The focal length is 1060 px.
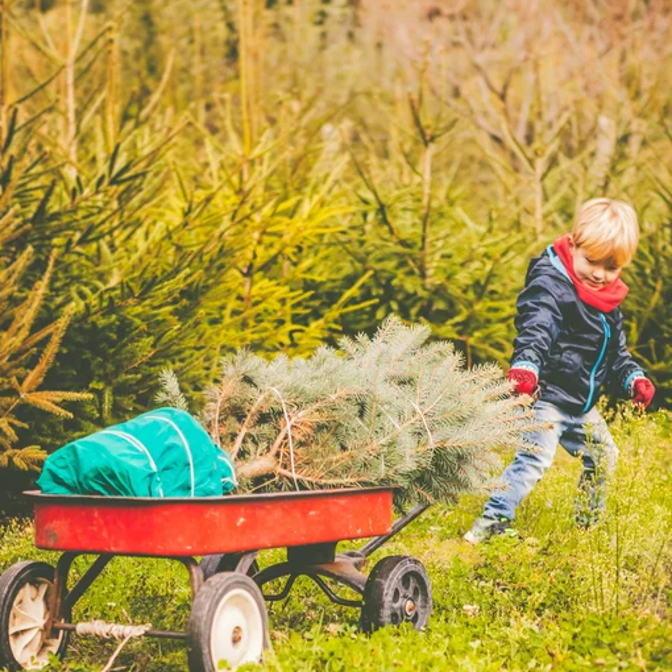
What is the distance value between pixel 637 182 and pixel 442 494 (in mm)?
6465

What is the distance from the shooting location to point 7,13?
5906 mm

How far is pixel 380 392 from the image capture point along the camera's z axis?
4.08 metres

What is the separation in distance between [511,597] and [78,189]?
133 inches

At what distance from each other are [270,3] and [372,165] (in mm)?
12868

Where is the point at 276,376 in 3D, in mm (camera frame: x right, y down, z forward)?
(-234, 157, 4124)

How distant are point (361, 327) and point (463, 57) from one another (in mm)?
10212

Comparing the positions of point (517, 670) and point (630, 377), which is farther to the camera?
point (630, 377)

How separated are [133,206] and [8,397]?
1.48 metres

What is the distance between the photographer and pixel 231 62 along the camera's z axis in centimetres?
1609

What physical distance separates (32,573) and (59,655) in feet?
1.06

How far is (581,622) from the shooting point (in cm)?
391

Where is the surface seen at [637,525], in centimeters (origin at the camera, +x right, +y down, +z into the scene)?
(127, 80, 448)

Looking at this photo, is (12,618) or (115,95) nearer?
(12,618)

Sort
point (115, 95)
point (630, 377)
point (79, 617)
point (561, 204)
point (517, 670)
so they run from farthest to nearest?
point (561, 204)
point (115, 95)
point (630, 377)
point (79, 617)
point (517, 670)

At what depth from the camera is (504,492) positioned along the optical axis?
5.11 meters

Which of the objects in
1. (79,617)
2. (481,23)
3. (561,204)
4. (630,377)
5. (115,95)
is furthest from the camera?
(481,23)

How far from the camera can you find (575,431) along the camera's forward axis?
210 inches

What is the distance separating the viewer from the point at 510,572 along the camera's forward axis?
459 centimetres

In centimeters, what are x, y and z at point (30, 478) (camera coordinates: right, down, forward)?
(-168, 79, 580)

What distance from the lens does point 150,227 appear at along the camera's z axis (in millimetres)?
6935

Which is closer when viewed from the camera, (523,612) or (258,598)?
(258,598)

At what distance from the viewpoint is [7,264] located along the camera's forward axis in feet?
19.3
